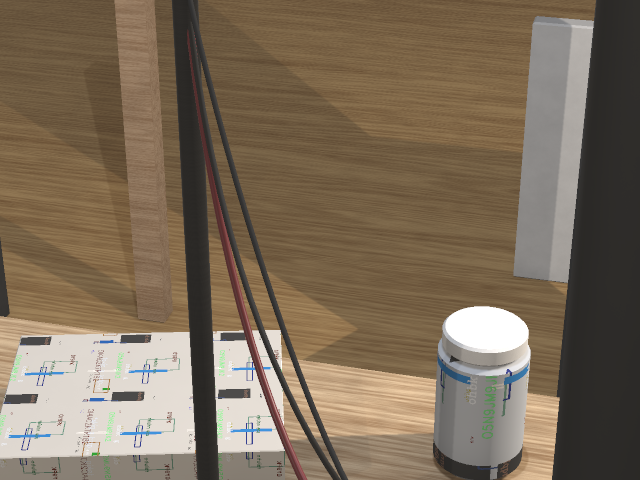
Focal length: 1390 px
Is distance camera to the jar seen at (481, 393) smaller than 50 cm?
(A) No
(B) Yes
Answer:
A
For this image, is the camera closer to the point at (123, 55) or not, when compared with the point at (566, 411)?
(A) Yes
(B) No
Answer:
B
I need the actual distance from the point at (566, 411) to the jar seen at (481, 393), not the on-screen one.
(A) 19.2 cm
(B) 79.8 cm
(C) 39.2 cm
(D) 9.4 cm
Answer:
C
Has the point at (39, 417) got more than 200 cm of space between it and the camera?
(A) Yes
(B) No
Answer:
B
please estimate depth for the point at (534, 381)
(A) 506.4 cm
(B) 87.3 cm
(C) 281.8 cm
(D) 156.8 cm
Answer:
C
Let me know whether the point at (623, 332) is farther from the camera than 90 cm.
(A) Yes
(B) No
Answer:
B
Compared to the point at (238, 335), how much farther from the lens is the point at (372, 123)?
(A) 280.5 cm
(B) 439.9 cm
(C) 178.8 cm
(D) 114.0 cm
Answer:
A
